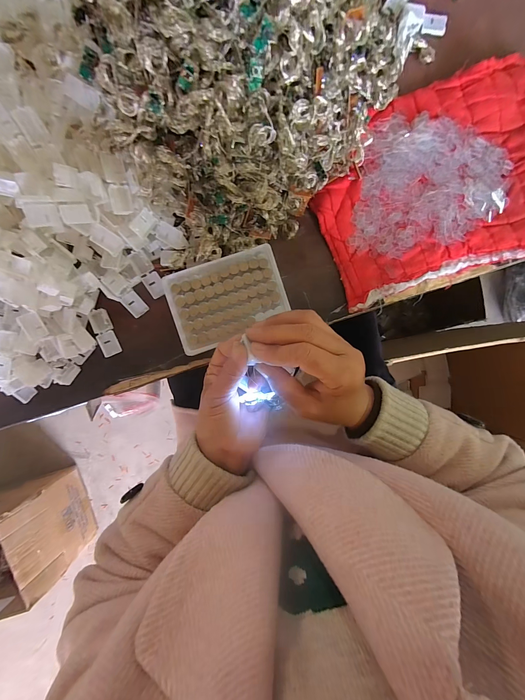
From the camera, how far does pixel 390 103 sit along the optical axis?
12.82 inches

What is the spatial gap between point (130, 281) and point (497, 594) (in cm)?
39.0

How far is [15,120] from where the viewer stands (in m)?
0.250

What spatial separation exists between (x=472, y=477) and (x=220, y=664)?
26.2 cm

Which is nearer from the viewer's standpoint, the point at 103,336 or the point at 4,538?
the point at 103,336

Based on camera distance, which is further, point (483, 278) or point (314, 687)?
point (483, 278)

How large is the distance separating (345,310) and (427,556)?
24.4 centimetres

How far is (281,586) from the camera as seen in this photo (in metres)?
0.202

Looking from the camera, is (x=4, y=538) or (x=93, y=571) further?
(x=4, y=538)

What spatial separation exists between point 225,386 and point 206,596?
5.73 inches

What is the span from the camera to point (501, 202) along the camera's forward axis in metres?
0.326

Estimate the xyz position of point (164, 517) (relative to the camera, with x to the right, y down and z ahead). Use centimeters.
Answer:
(-9.4, 16.0, 26.6)

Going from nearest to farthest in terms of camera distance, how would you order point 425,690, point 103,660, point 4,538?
point 425,690, point 103,660, point 4,538

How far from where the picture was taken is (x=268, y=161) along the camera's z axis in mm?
276

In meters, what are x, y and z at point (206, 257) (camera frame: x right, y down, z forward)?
(-0.064, -0.105, 0.315)

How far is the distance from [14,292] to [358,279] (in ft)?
1.208

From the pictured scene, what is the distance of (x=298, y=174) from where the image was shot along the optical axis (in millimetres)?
276

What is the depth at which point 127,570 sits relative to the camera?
0.269 meters

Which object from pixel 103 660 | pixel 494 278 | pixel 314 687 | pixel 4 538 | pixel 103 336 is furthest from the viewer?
pixel 494 278

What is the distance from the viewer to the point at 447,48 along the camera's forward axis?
0.331 m

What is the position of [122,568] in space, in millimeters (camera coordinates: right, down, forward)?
(-138, 215, 272)

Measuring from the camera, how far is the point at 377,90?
31.4cm

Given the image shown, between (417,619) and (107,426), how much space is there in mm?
1147
